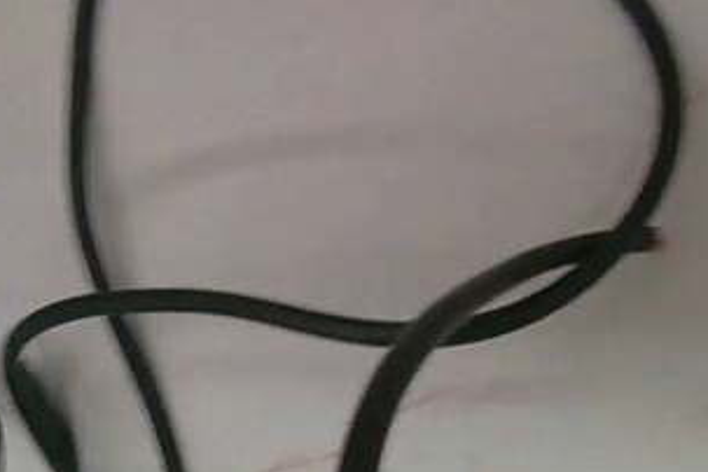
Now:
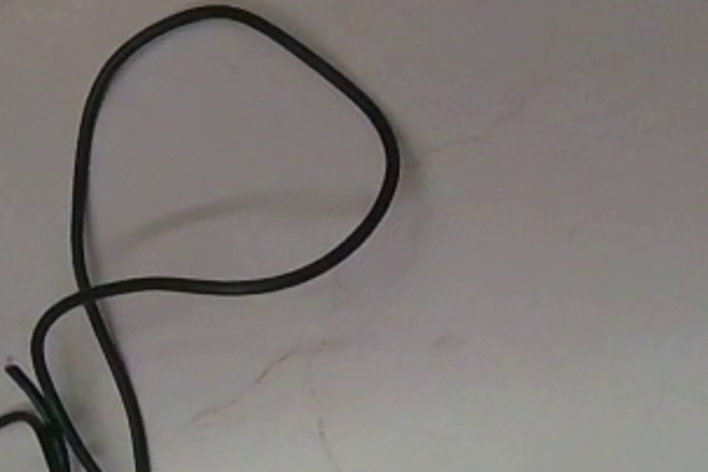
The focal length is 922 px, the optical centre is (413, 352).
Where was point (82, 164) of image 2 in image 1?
[86, 39]
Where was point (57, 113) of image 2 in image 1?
out of view
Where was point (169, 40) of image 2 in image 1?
out of view
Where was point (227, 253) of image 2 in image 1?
[336, 217]
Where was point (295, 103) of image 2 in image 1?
out of view
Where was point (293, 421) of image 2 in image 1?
out of view
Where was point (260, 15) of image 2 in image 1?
out of view
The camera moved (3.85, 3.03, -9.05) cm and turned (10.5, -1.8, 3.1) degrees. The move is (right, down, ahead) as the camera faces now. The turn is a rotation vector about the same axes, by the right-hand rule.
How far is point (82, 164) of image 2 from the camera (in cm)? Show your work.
Same point in image 1: (86, 39)
Lens distortion: small
Corrected for the turn = (86, 39) rotated by (-10.5, 1.8, -3.1) degrees = (120, 237)
Shift in y = 237 - 164 = 73 px
Pixels from centre = 237 - 352 = -115 px
Depth = (focal length · move down - pixels from centre · move ahead) / shift = (922 · 3.03 - (-115) · (-9.05)) / 73 = (2793.66 - 1040.75) / 73 = 1752.91 / 73 = 24.0 cm
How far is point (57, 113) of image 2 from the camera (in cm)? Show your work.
Same point in image 1: out of view, so can't triangulate
Estimated depth ≈ 24.6 cm
